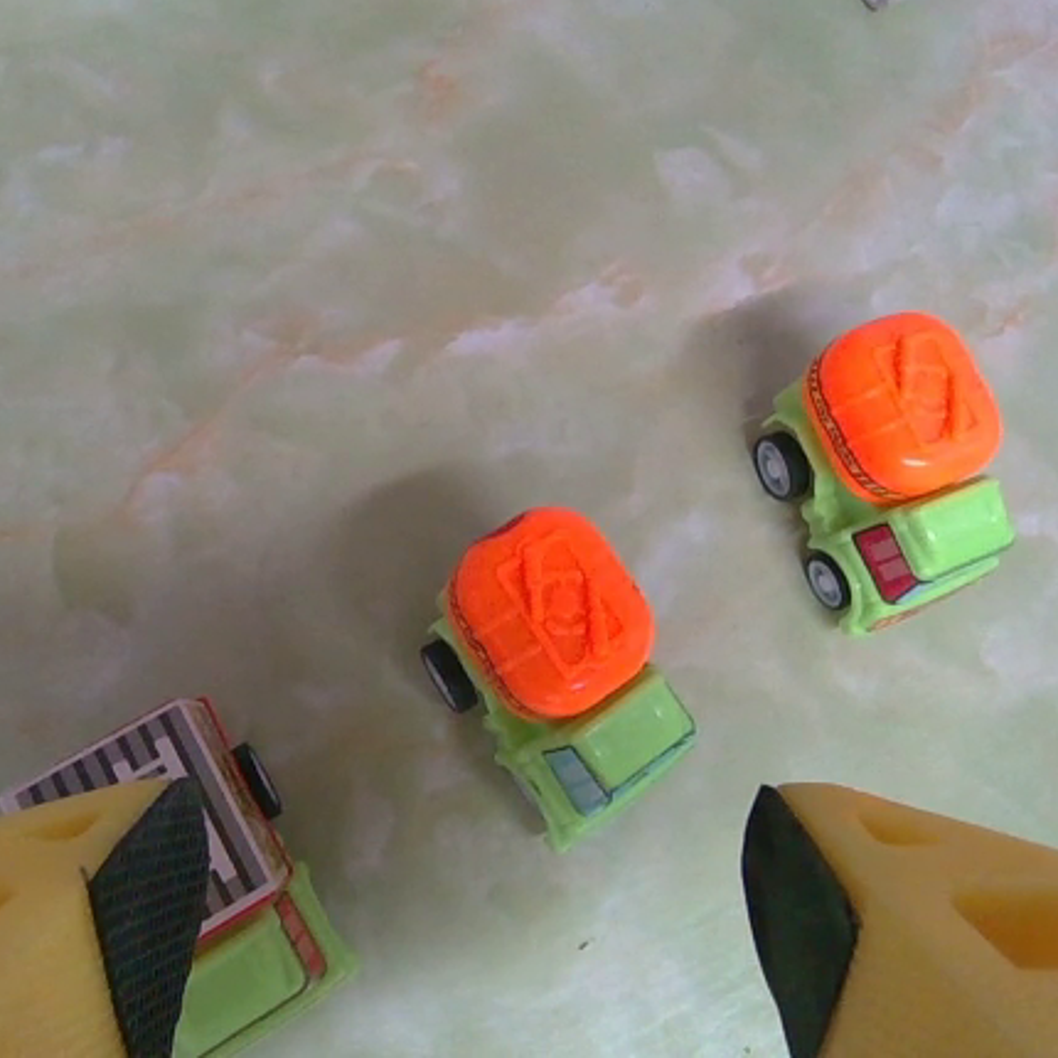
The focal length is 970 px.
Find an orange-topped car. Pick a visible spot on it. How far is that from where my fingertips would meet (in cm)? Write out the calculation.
Where the fingertips would meet: at (478, 769), depth ≈ 9.5 cm
Orange-topped car: at (542, 638), depth ≈ 13.7 cm
Ahead = object depth - fingertip depth = 13.7 - 9.5 = 4.2 cm
Right of the fingertips ≈ 1.0 cm
Down from the fingertips ≈ -0.5 cm
Straight-line distance = √(ahead² + right² + down²) = √(4.2² + 1.0² + (-0.5)²) = 4.3 cm
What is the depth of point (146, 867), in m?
0.080
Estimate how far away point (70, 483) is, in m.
0.173
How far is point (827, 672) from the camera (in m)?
0.177
